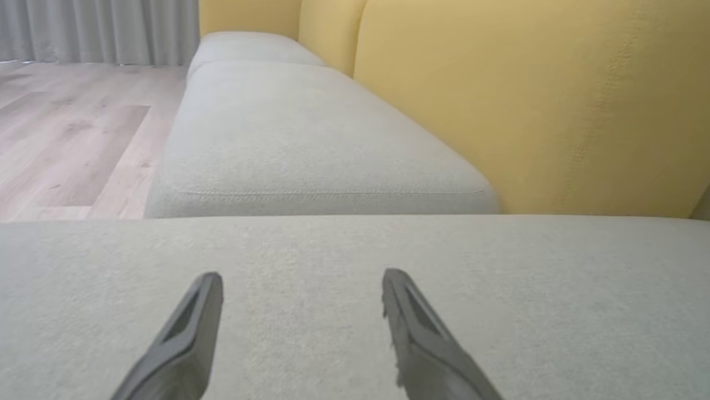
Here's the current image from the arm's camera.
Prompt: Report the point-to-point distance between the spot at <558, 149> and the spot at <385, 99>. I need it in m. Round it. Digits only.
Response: 0.7

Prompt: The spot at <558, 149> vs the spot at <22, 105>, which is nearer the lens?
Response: spot at <558, 149>

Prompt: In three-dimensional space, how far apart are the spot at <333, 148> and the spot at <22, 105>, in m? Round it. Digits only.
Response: 2.2

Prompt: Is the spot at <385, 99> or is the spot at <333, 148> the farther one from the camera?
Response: spot at <385, 99>

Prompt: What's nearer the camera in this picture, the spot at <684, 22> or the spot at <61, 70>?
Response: spot at <684, 22>

